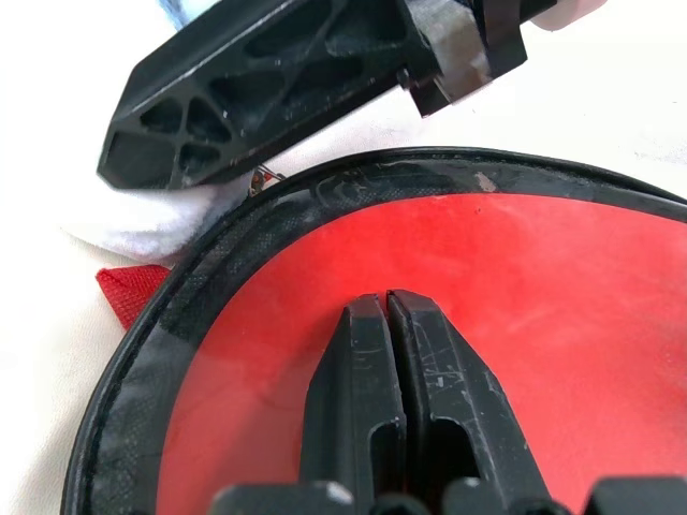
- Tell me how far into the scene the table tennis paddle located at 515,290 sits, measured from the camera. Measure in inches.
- It's about 4.2 in away.
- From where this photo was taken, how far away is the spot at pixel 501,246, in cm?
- Estimated at 11.5 cm.
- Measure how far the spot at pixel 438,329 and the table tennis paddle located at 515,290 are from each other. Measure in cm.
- Somewhere around 4.1 cm.
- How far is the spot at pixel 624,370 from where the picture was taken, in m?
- Maybe 0.098 m.
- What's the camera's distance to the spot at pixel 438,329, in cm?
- It's about 7.7 cm away.
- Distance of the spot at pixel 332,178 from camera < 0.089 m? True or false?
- false
